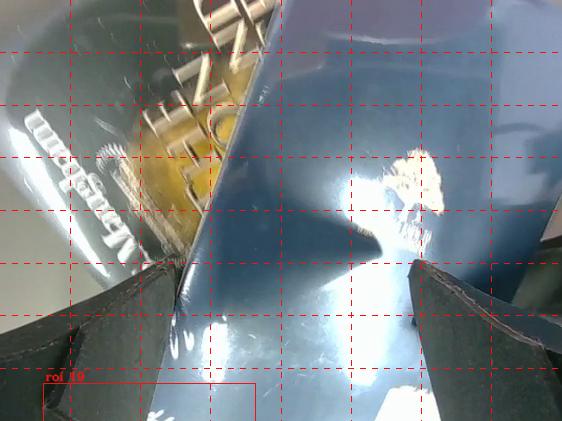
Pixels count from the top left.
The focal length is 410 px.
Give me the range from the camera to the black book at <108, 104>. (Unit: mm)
Its depth is about 147 millimetres.
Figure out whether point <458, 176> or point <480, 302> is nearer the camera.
Point <480, 302> is nearer.
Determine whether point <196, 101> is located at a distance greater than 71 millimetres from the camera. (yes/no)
yes
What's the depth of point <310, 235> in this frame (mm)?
Point <310, 235> sits about 147 millimetres away.
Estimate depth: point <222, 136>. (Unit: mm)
159 millimetres or so.
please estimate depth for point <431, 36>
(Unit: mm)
Point <431, 36> sits about 139 millimetres away.
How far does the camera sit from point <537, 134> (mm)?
I'd say 154 millimetres.
